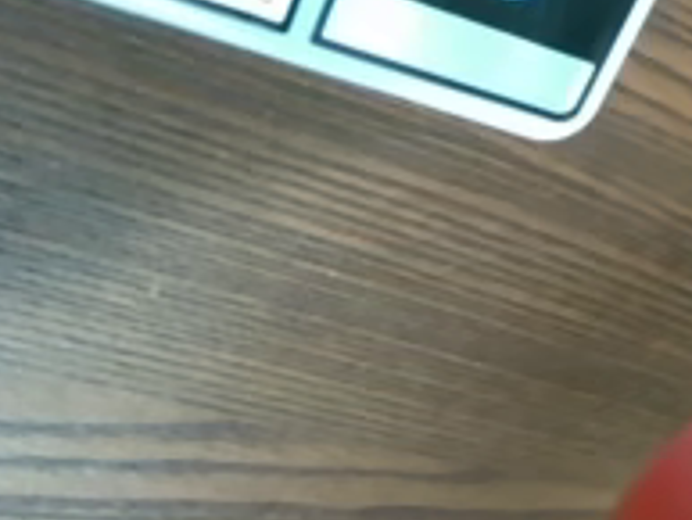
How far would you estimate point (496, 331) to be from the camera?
324mm

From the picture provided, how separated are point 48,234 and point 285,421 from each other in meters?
0.079

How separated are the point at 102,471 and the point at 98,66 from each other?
0.349 feet

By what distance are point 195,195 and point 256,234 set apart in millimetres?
18

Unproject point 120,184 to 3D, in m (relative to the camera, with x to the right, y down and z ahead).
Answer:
(-0.050, -0.018, 0.285)

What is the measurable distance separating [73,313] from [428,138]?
94 millimetres

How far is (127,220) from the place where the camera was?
0.949ft

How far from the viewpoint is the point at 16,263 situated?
28.9 cm

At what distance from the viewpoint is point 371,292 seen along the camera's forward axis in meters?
0.310

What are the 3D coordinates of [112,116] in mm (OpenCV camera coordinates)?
(-51, -33, 278)

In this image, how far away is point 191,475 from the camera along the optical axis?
0.323 meters

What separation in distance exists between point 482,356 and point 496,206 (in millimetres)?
46

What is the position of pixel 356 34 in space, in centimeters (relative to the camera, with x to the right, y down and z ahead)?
(0.3, -5.0, 26.3)

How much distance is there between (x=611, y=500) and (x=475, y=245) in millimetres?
104

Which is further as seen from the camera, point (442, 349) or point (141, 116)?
point (442, 349)

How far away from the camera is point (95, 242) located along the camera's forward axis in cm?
29.0

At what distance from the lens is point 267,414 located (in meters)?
0.319

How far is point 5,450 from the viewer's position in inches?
12.18

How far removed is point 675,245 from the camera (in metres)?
0.323
